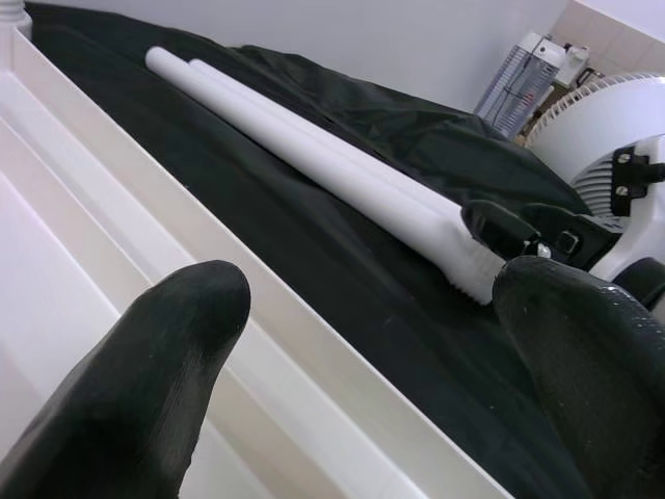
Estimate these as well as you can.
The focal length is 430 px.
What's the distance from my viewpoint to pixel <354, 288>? 289 mm
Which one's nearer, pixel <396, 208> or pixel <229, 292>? pixel <229, 292>
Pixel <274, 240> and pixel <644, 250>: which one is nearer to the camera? pixel <644, 250>
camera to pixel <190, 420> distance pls 71 mm
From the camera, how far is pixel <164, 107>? 387 mm
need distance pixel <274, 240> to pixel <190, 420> 238 mm
